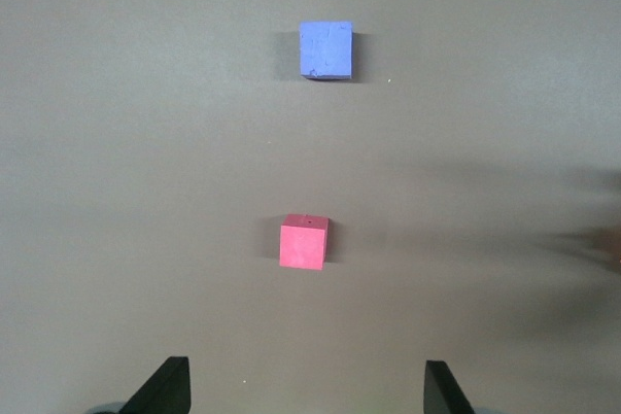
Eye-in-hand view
1. Say how the jaws should travel, in their own frame, to arrive at the pinkish-red cube @ 303,240.
A) 1.2 inches to the right, then 0.7 inches up, then 14.8 inches forward
B) 1.2 inches to the left, then 0.7 inches up, then 14.8 inches forward
B
2. to point at the purple-blue cube @ 325,41 how must the gripper move in left right and up down
A) 0.1 inches to the right, then 10.1 inches down
B) 0.1 inches to the right, then 10.1 inches up
B
3. What's the camera depth reading for the purple-blue cube @ 325,41?
A) 29.4 inches
B) 18.3 inches
C) 76.0 inches
D) 47.3 inches
B
